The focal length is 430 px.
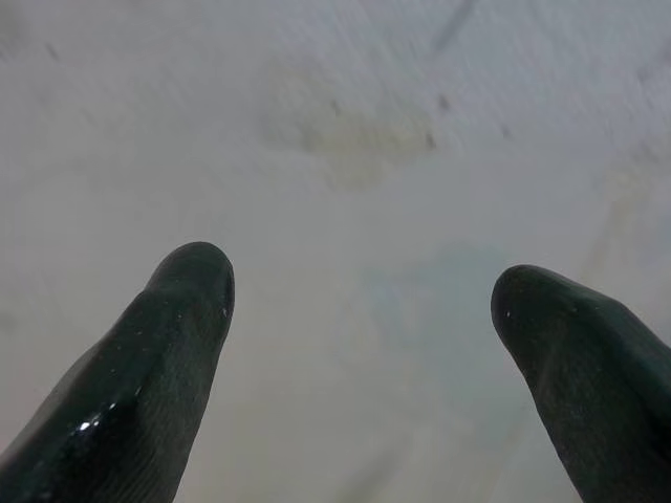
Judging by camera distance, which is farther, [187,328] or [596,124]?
[596,124]

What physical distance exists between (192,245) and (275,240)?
0.218 metres

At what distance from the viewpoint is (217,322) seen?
0.088 meters

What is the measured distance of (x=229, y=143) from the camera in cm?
27.0

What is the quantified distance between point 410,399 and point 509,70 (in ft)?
1.068

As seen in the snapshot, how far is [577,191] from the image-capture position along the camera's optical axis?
340mm

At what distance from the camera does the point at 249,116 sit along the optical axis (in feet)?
0.864

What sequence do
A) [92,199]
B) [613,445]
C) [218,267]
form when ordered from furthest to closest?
[92,199] > [218,267] > [613,445]

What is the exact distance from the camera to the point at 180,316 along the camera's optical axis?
0.072 m

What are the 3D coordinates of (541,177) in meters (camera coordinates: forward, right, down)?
(0.327, 0.155, -0.057)

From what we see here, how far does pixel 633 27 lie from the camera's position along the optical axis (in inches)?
10.79

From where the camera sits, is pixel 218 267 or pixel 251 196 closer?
pixel 218 267

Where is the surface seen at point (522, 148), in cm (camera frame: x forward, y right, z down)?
(31.0, 13.3, -7.5)

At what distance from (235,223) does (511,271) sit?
0.761ft

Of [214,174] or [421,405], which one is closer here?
[214,174]

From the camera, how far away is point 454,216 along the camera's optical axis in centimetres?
33.3

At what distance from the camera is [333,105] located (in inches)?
10.61

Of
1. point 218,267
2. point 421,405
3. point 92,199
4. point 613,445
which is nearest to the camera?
point 613,445

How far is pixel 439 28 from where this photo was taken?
0.837 ft

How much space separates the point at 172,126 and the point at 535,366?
24.4cm

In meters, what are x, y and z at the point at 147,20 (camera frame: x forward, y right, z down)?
(0.225, -0.103, -0.123)

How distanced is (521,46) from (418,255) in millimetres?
163

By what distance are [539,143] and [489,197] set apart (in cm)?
5.2
